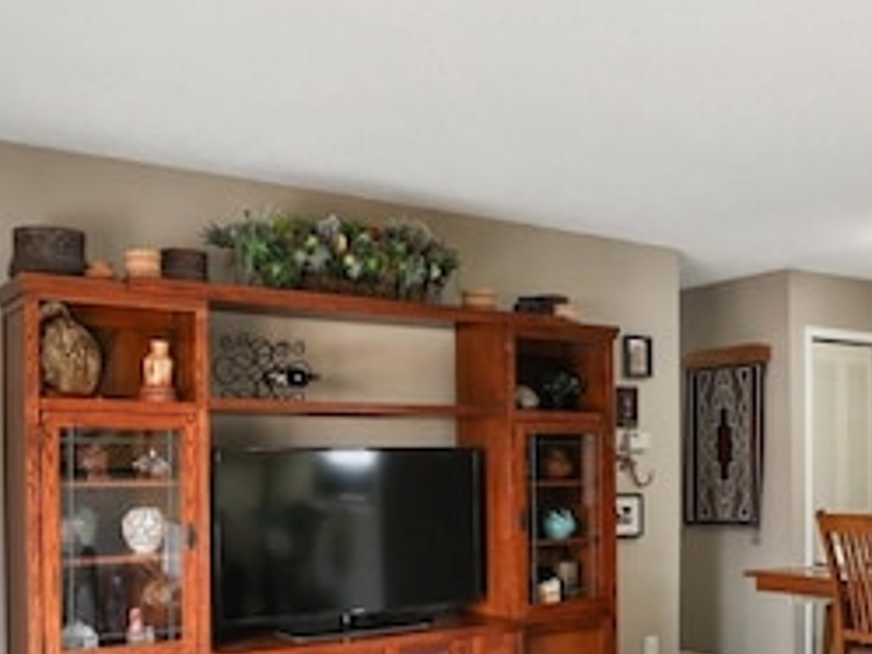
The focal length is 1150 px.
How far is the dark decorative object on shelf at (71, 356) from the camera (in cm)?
404.7
